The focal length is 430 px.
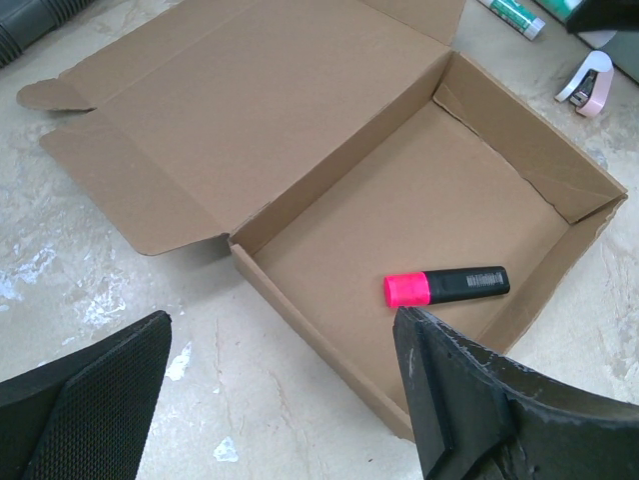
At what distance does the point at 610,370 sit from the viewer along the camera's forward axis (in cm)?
36.1

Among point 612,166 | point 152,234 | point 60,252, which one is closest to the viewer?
point 152,234

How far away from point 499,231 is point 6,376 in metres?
0.41

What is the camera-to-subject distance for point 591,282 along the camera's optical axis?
1.266 ft

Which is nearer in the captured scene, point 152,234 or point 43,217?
point 152,234

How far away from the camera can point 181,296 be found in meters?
0.33

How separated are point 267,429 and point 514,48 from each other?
0.45m

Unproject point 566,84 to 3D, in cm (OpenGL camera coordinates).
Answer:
(26.2, 16.5, -45.6)

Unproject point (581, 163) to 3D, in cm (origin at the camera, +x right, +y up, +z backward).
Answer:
(21.5, 6.3, -35.3)

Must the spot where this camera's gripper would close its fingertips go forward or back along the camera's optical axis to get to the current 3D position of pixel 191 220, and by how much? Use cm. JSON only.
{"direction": "forward", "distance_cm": 14.4}

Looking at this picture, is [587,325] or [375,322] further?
[587,325]

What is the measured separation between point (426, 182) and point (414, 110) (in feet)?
0.24

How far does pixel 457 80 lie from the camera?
38.9cm

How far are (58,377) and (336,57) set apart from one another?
347 mm

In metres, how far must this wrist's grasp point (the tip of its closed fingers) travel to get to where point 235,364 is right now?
0.19

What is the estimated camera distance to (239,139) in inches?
13.10

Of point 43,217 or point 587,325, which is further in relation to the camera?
point 587,325

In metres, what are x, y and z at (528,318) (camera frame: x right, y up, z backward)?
(0.151, -0.057, -0.310)

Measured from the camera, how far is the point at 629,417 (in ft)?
0.21

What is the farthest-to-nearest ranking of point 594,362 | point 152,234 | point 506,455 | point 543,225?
point 543,225, point 594,362, point 152,234, point 506,455

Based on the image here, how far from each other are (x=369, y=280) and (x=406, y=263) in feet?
0.12

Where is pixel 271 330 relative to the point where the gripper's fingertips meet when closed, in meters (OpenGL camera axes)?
(-0.027, -0.045, -0.186)

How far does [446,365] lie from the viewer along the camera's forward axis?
0.11m

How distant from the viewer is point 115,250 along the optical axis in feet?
1.10

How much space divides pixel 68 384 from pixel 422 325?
9.8cm

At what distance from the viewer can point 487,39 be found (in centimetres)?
46.2

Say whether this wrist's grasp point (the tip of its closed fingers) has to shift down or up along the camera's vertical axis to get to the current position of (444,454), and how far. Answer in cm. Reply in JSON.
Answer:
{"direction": "down", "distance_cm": 3.1}
